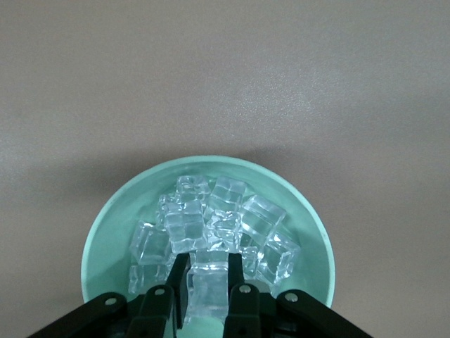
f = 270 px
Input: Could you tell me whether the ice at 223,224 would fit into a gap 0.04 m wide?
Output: Yes
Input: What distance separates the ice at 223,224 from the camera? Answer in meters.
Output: 0.177 m
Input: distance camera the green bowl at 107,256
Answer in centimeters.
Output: 15.6 cm
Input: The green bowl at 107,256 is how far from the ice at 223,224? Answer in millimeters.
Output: 72 mm
